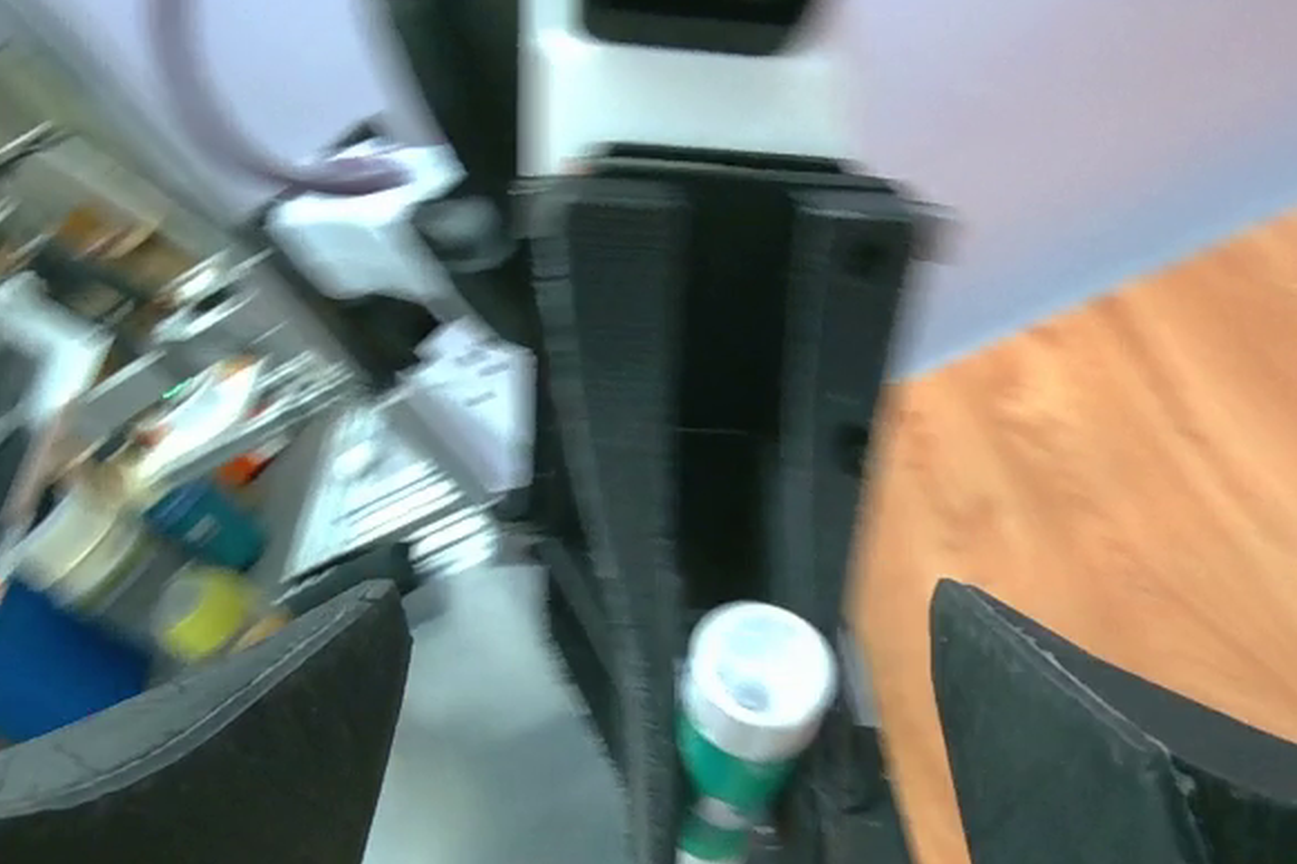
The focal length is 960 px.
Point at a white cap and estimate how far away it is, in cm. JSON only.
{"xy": [764, 673], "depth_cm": 14.0}
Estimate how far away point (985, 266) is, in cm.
77.7
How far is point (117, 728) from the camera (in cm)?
8.7
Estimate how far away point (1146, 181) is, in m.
0.73
